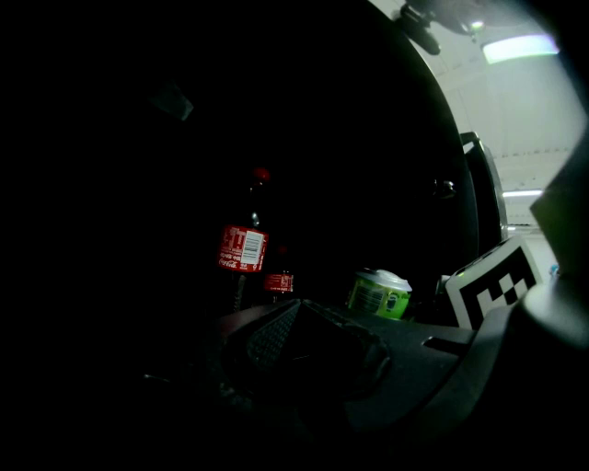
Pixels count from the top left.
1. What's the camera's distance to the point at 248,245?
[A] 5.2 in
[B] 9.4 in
A
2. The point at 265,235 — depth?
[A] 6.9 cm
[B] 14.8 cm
B
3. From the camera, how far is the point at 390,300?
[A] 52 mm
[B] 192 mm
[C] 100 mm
C
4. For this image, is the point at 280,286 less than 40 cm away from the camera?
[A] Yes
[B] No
A
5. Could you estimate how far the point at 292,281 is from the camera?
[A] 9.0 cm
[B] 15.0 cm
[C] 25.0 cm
C
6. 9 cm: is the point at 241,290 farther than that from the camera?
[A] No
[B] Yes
B
